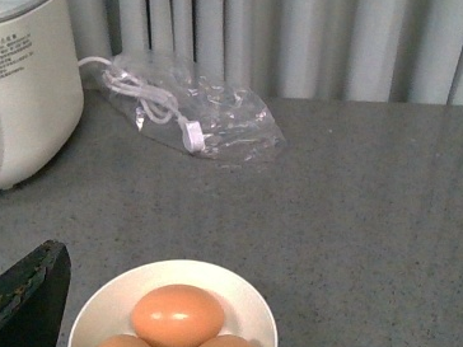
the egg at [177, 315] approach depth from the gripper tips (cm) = 14
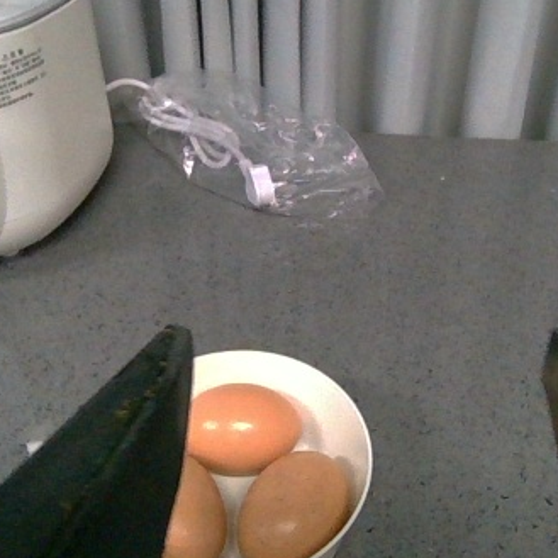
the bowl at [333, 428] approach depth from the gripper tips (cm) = 14
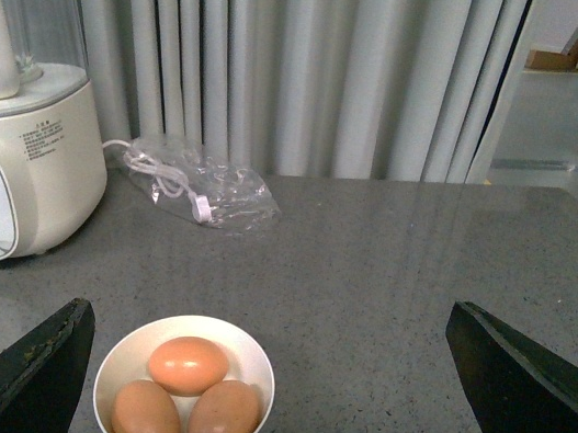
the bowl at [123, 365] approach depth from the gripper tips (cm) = 14
